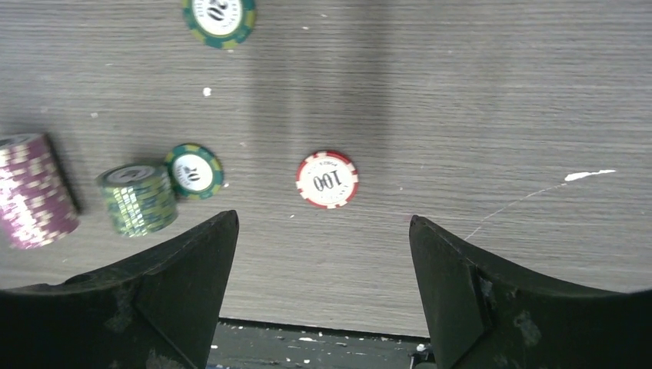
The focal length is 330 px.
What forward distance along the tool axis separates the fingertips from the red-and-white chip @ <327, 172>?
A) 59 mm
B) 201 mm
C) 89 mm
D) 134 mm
A
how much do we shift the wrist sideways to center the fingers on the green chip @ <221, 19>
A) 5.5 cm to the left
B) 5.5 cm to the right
A
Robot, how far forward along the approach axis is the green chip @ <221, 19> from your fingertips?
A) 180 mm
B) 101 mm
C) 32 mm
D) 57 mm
B
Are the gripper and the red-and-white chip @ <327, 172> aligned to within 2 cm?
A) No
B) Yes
A
